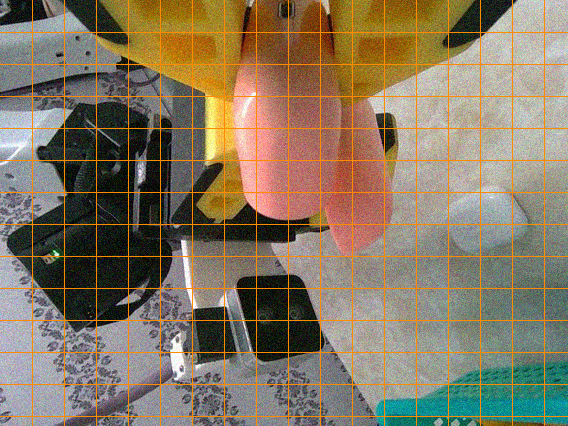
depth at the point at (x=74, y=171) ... 26.2 cm.
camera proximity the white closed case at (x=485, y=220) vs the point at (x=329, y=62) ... The point at (x=329, y=62).
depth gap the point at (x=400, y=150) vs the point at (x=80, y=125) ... 6.5 cm.
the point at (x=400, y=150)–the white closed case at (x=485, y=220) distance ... 9.9 cm.
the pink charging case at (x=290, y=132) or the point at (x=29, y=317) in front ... The pink charging case at (x=290, y=132).
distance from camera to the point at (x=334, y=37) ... 6.2 cm.
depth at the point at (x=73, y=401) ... 51.1 cm.
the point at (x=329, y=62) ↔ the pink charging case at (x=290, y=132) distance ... 1.6 cm.
